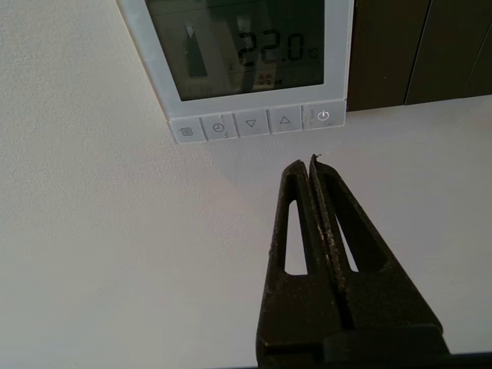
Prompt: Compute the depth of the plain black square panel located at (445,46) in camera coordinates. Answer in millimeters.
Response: 136

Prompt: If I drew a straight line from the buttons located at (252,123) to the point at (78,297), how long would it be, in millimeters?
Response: 268

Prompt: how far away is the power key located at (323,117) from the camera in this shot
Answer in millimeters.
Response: 156

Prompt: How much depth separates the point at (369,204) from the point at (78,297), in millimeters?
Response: 92

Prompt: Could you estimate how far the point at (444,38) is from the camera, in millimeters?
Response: 134

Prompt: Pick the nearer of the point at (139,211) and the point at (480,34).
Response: point at (480,34)

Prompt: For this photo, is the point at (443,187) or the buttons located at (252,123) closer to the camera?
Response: buttons located at (252,123)

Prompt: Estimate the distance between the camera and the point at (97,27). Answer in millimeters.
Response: 146

